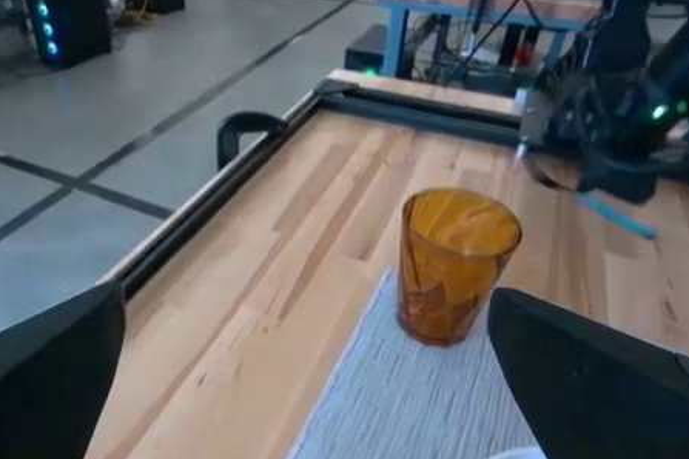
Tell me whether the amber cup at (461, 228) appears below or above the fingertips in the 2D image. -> Above.
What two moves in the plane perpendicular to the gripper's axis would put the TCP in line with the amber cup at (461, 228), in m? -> Right: 0.157 m and down: 0.097 m.
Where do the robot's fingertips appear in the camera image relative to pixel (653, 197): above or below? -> Below.
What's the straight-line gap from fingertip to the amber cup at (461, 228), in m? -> 0.368 m.
